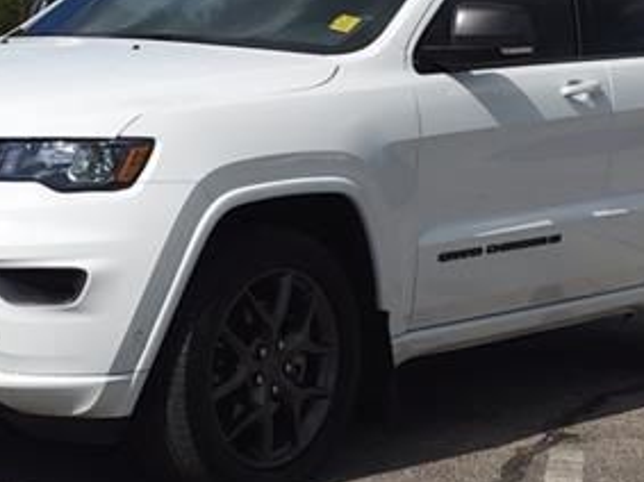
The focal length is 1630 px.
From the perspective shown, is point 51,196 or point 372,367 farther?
point 372,367

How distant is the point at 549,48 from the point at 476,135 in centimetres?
66

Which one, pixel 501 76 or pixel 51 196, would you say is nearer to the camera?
pixel 51 196

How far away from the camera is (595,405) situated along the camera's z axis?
20.8 ft

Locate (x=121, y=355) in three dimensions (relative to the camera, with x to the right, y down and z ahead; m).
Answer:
(-0.54, 0.31, 4.41)

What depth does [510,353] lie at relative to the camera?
7.42 metres

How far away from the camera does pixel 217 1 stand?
5670mm

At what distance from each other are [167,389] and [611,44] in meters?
2.48

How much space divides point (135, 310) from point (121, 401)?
0.26 metres

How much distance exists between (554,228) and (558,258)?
0.12 metres

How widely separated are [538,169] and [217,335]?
1.55m

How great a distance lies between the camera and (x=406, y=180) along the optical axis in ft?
16.9

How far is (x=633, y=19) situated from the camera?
635 cm

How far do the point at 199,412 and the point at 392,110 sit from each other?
3.81 feet

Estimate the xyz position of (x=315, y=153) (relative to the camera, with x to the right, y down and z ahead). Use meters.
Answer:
(-0.02, -0.26, 4.82)

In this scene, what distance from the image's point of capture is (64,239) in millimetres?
4311

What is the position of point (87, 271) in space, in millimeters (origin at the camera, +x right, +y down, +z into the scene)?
(-625, 82, 4334)

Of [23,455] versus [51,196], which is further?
[23,455]

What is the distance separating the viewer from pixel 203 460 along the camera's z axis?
467cm

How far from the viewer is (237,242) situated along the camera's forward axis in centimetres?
471

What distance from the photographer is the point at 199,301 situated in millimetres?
4590
